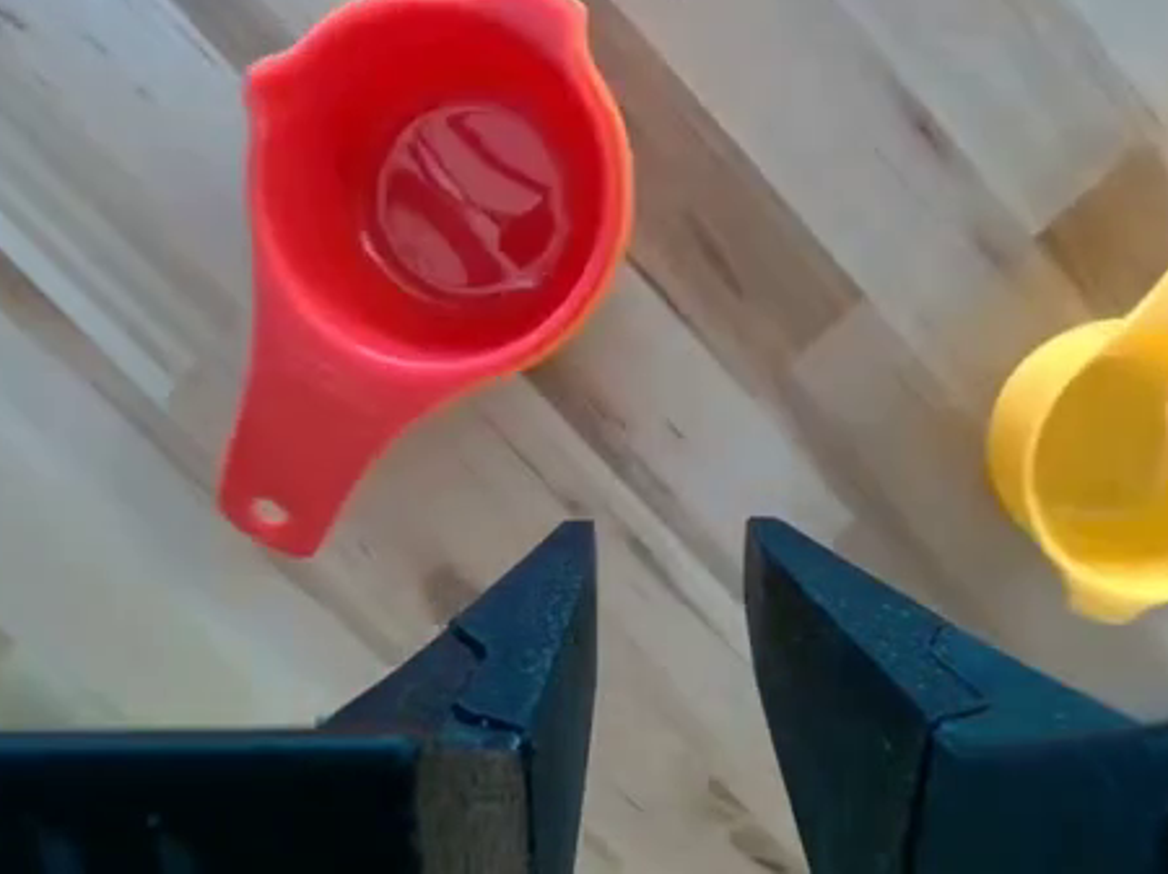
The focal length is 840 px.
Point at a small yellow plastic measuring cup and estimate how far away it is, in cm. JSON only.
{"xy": [1158, 429], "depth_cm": 23.9}
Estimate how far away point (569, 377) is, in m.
0.246
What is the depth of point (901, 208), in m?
0.233
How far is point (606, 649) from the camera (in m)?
0.263
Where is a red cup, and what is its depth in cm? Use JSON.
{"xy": [437, 125], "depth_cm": 21.8}
